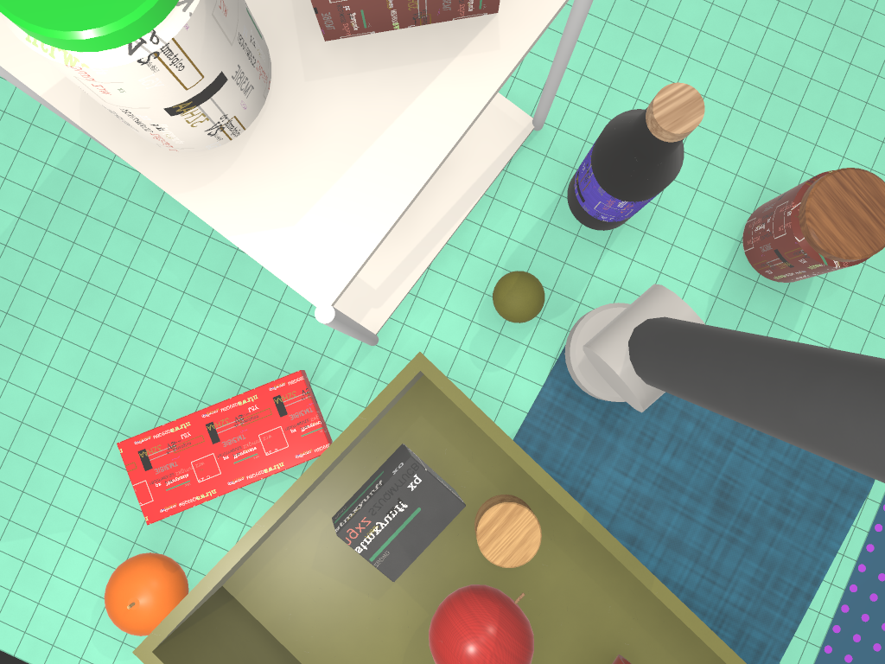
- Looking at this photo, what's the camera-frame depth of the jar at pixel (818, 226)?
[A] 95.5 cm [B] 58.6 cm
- B
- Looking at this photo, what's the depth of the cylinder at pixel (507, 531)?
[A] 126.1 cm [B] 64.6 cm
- B
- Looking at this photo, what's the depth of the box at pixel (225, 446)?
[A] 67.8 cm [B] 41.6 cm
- A
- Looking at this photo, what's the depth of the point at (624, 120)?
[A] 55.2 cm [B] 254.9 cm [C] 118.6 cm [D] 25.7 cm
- A
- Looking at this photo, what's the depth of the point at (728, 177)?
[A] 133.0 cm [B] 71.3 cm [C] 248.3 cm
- B
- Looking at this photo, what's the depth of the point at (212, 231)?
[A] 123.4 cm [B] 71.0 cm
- B
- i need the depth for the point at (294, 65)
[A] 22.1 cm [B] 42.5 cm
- B
